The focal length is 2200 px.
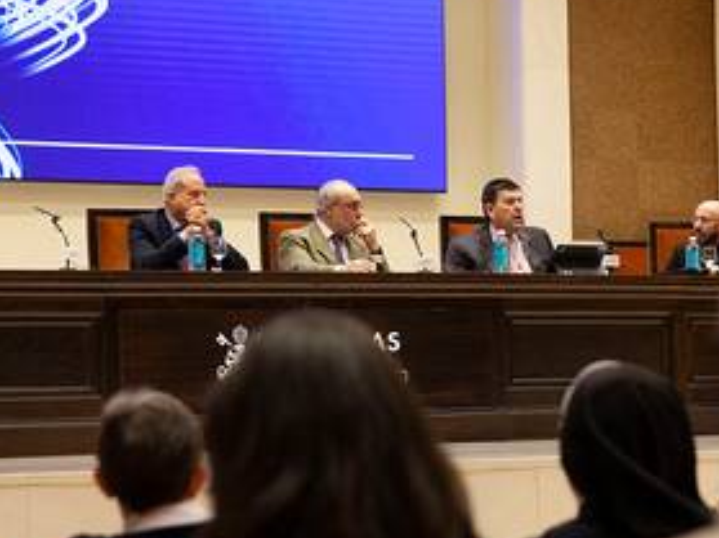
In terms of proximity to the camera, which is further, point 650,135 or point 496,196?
point 650,135

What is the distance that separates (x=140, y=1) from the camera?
35.3ft

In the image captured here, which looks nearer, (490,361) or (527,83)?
(490,361)

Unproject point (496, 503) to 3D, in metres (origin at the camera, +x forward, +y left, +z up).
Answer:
(6.95, -0.43, -0.74)

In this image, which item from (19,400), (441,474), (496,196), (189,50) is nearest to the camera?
(441,474)

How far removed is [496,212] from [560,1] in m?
2.89

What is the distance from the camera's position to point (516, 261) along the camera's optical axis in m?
9.19

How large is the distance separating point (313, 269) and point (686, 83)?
4.52 metres

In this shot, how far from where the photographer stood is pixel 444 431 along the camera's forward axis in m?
8.17

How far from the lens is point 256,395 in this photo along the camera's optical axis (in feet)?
6.93

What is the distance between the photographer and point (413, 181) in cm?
1132

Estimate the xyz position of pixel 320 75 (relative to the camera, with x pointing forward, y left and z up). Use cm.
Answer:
(1112, 19, 97)

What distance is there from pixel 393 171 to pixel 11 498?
508 centimetres

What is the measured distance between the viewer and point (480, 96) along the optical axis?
39.0 feet

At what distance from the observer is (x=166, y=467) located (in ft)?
10.2

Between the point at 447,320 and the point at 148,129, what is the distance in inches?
118

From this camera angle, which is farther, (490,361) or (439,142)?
(439,142)

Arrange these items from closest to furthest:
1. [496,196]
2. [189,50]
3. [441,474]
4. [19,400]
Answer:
1. [441,474]
2. [19,400]
3. [496,196]
4. [189,50]

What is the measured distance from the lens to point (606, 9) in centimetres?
1193

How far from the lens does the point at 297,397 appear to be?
2.08 metres

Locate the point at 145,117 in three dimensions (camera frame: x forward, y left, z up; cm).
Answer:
(1073, 103, 74)

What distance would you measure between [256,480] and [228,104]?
890 centimetres

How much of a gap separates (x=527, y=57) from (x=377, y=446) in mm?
9635
